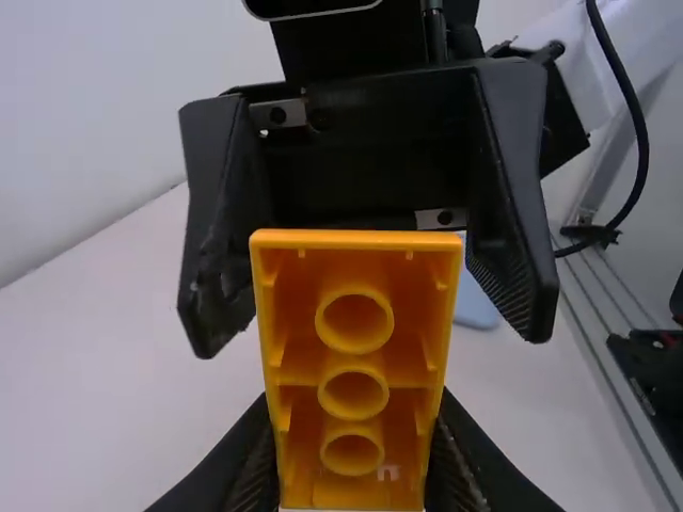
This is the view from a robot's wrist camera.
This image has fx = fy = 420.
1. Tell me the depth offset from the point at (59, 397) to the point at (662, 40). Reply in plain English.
Just about -12.8 centimeters.
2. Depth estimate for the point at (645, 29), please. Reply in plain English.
Maybe 21.2 centimeters.
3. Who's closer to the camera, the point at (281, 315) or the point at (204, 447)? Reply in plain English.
The point at (281, 315), by the look of it.
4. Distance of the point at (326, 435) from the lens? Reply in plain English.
Estimated at 7.3 centimeters.
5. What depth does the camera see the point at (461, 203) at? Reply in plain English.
I'd say 15.3 centimeters.
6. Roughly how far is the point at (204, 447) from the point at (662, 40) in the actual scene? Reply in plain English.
That's roughly 40.2 centimeters.
